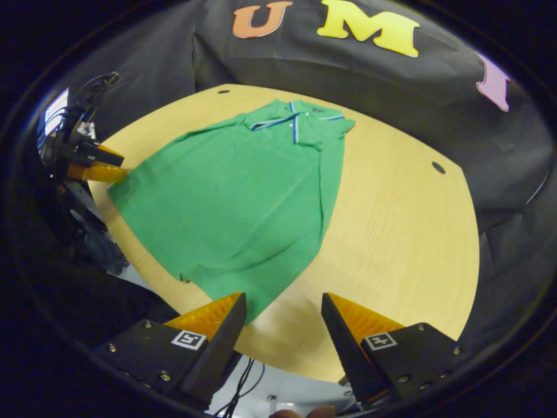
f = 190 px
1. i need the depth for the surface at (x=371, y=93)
46.5 centimetres
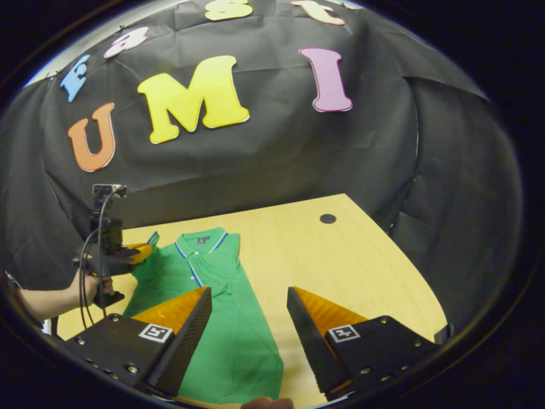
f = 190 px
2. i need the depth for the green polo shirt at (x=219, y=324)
27.5 centimetres
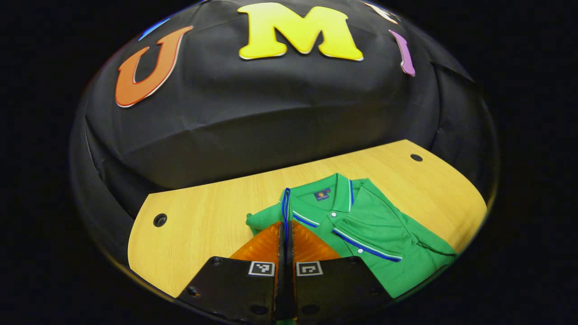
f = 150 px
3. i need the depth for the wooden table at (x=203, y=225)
22.2 centimetres
